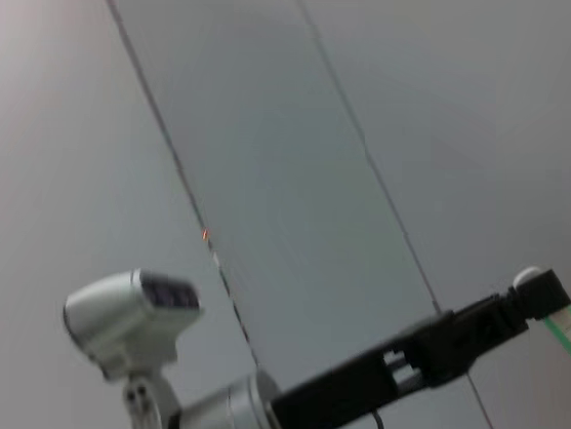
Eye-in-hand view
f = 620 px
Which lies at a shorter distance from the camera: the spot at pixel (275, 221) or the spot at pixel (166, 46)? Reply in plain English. It looks like the spot at pixel (275, 221) is nearer.
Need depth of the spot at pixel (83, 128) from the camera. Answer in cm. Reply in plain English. Close to 97.5 centimetres.
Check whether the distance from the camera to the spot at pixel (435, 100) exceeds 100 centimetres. Nope
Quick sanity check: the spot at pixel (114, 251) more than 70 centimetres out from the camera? Yep
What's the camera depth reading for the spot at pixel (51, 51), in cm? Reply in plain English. Close to 100.4 centimetres.
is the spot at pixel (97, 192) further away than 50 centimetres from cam Yep
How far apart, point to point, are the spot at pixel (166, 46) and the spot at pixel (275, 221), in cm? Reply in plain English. Estimated: 33.8 centimetres.
